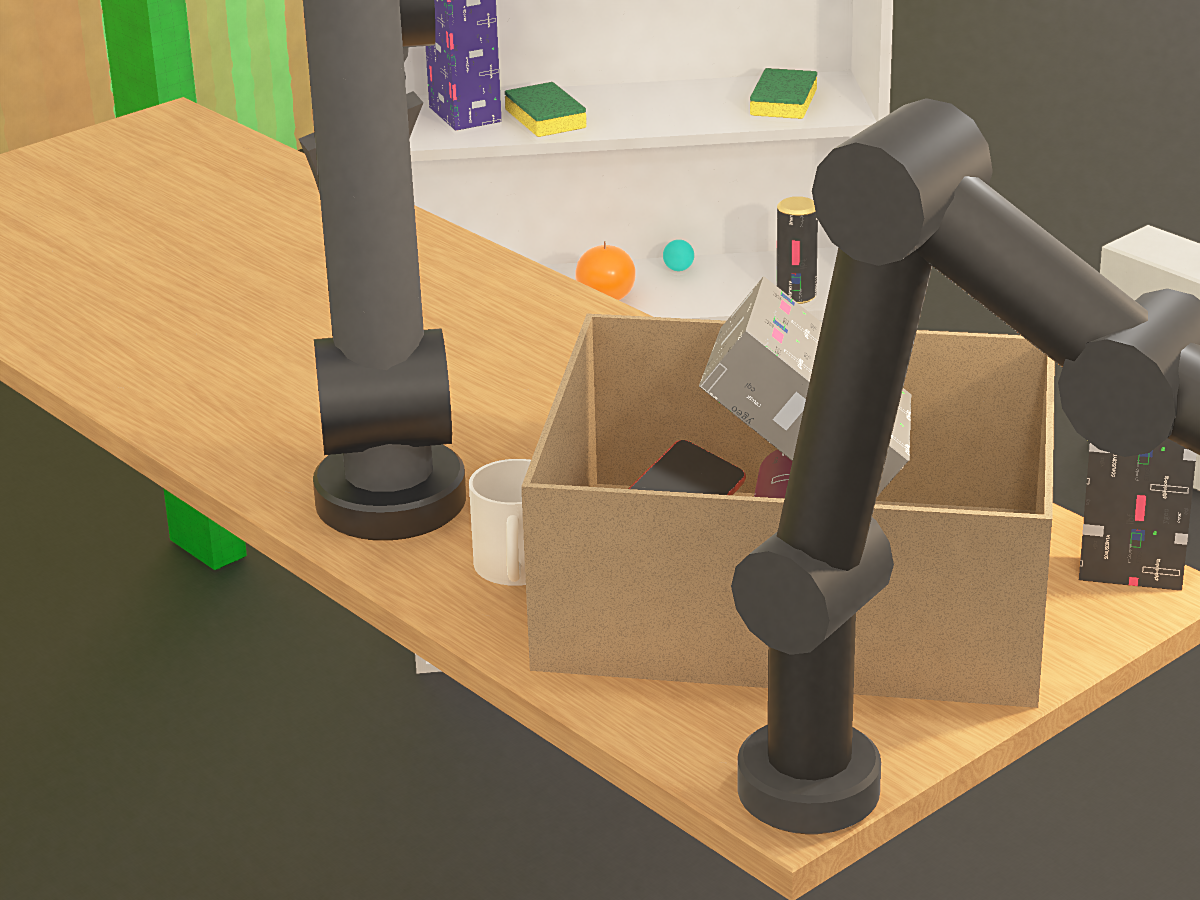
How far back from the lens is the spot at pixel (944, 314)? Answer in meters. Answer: ~4.42 m
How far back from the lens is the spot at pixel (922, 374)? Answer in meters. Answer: ~2.14 m
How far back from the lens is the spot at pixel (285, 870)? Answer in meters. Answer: ~3.11 m
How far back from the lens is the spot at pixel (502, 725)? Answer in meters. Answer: ~3.37 m
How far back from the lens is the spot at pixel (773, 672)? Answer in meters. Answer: ~1.78 m
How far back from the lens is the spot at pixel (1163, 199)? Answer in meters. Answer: ~4.83 m
